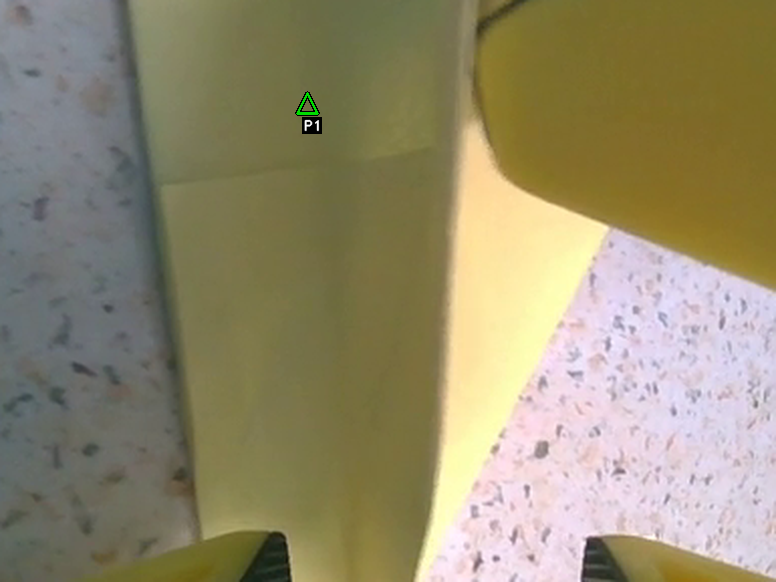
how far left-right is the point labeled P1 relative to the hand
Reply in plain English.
Roughly 0.7 inches left.

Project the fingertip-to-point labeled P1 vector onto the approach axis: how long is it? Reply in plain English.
1.5 inches in the pointing direction.

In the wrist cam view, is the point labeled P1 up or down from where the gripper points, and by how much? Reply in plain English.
Jog 1.8 inches up.

